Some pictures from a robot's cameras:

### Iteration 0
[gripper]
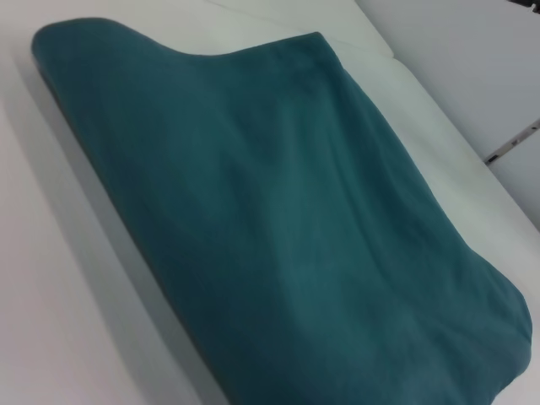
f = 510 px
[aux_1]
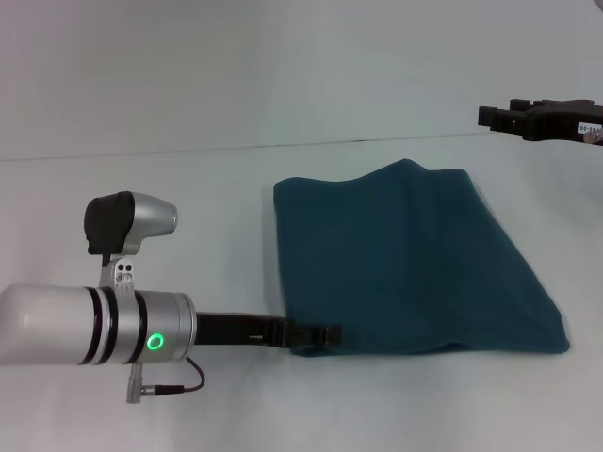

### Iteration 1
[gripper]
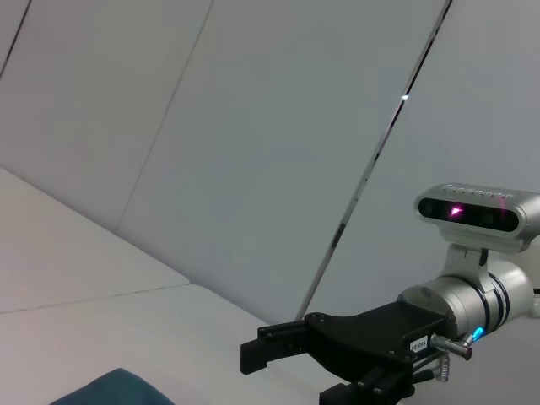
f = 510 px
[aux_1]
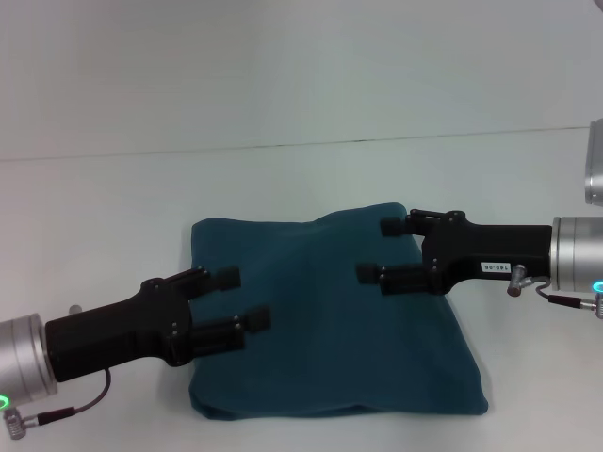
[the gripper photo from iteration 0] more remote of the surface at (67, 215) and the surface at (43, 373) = the surface at (67, 215)
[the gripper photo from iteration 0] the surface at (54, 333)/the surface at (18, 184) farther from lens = the surface at (18, 184)
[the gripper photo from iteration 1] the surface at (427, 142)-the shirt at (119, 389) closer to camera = the shirt at (119, 389)
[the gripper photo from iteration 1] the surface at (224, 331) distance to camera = 0.739 m
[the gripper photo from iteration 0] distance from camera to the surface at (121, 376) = 0.180 m
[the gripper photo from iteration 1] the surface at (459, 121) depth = 0.789 m
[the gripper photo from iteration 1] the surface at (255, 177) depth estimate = 0.893 m
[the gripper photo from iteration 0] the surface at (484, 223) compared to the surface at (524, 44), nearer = the surface at (484, 223)
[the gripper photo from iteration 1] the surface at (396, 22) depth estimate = 0.825 m
